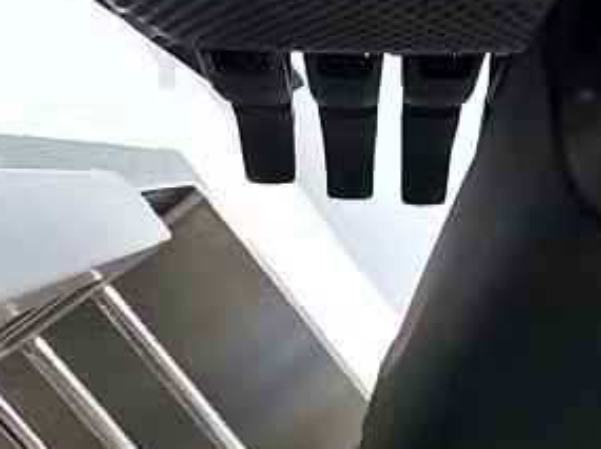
Prompt: i need the depth for pixel (355, 125)
Roughly is fine.
Response: 16 cm.

Prompt: Identify whichever of pixel (273, 291) and pixel (321, 7) lies farther from the camera.
Response: Pixel (273, 291).

Prompt: What's the front-to-back distance from pixel (378, 17) to pixel (214, 79), relative to the camera? Roughly is fine.
Response: 7 cm.

Prompt: So how far away from us is pixel (509, 1) in this picture? Roughly is fine.
Response: 6 cm.

Prompt: What's the camera depth reading for pixel (262, 262)? Roughly is fine.
Response: 37 cm.

